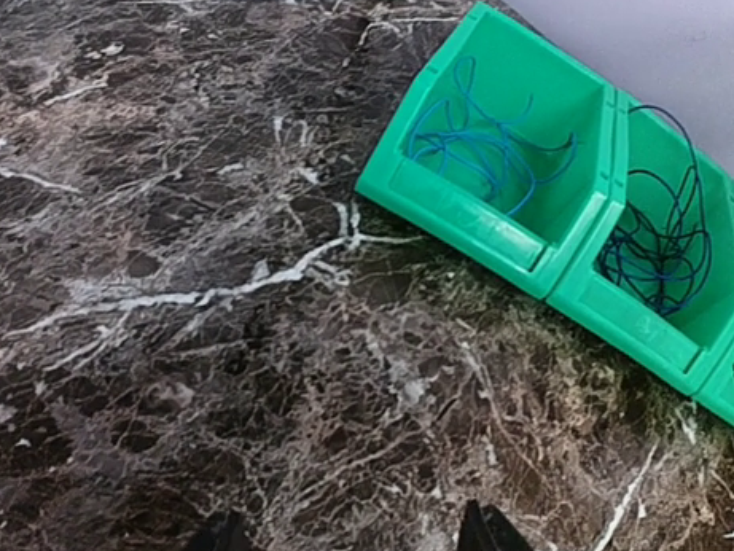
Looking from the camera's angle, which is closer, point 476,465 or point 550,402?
point 476,465

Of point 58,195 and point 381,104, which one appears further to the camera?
point 381,104

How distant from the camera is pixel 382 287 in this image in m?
0.291

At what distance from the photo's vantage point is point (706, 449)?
31.0 cm

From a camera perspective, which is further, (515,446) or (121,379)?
(515,446)

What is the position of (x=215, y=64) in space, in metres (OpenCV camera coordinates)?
(-0.102, -0.142, 0.341)

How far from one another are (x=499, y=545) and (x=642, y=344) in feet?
0.787

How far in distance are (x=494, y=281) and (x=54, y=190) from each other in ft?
0.829

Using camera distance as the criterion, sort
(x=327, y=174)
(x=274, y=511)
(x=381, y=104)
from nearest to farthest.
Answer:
(x=274, y=511) → (x=327, y=174) → (x=381, y=104)

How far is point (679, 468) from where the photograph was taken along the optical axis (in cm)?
29.4

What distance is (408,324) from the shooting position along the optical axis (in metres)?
0.284

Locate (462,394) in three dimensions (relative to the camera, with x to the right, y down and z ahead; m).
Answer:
(0.049, 0.060, 0.272)

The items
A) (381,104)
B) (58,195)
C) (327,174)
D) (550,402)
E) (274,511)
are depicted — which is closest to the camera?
(274,511)

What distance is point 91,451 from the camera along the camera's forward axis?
0.196 meters

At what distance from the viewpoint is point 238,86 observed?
33.6 cm

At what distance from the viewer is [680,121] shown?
1.794ft

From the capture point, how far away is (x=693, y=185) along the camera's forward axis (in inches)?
14.36

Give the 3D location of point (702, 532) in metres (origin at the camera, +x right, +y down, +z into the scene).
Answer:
(0.212, 0.163, 0.274)

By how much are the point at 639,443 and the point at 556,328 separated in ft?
0.293

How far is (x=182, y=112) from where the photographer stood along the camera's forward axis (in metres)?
0.308

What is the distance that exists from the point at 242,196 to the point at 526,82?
22.4cm

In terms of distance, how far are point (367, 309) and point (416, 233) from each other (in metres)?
0.065

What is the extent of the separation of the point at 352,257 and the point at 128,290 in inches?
4.68
